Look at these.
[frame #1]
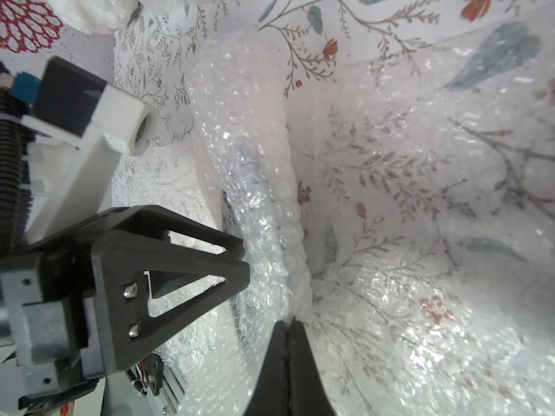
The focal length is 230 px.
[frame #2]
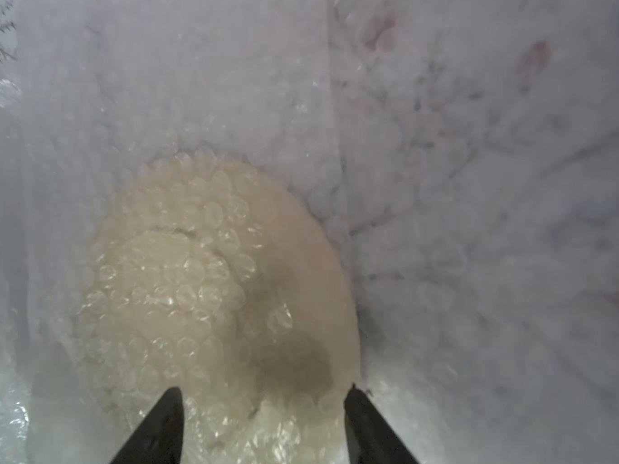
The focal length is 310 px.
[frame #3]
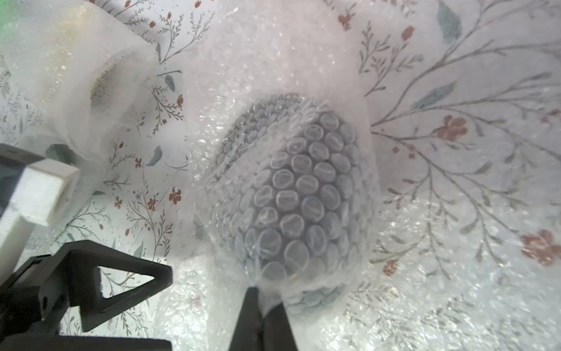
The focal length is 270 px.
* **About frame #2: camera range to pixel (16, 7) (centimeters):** 18.2
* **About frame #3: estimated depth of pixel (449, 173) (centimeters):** 17.9
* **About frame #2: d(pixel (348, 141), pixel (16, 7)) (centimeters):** 25.0
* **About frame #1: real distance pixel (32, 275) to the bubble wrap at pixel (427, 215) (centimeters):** 17.6
